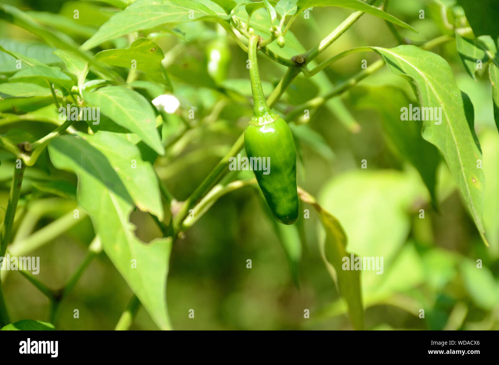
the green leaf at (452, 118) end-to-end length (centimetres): 6.8
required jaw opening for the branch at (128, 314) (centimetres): 0.5
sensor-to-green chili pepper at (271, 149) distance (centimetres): 22.9
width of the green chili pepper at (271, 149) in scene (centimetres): 1.6
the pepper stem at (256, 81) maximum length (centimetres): 3.0
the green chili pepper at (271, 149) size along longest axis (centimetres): 6.4
